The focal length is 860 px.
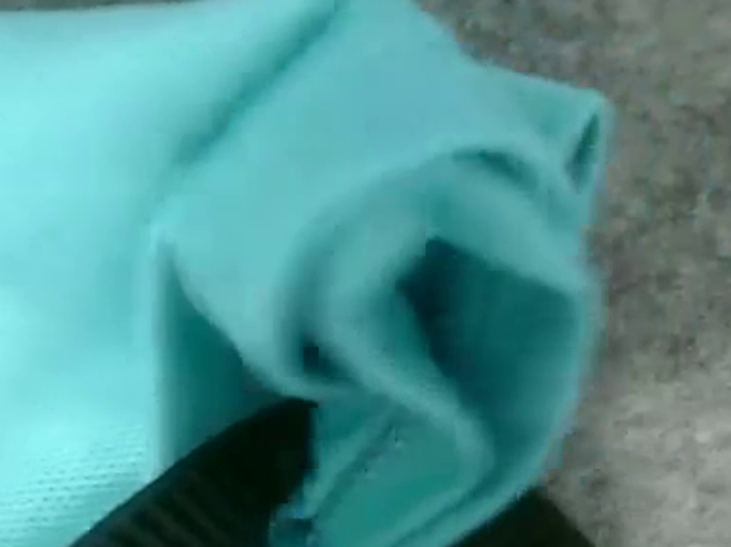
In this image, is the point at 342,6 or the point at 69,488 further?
the point at 69,488

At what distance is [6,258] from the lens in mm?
108

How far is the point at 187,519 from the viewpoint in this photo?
0.330ft

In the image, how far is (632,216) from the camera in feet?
0.360

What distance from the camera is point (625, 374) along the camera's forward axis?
11.9 cm

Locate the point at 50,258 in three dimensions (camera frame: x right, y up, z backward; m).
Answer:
(-0.039, 0.002, -0.108)

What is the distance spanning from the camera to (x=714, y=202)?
0.109 m

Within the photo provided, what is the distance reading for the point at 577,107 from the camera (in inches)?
4.05

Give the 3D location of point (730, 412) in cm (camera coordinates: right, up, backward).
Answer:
(5.1, -2.0, -12.0)

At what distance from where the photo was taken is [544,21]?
0.101 meters

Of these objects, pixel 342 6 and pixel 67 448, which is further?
pixel 67 448

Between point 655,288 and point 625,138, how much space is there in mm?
21

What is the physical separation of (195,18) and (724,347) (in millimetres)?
81

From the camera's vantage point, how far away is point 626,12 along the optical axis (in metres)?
0.100

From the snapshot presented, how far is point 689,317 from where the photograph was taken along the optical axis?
11.5cm

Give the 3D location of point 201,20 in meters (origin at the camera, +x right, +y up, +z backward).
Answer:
(-0.018, 0.029, -0.098)

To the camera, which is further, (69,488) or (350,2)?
(69,488)

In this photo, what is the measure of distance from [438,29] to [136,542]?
0.067 meters

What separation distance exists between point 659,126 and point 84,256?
0.239ft

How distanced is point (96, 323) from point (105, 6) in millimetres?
39

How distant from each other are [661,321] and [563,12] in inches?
1.70
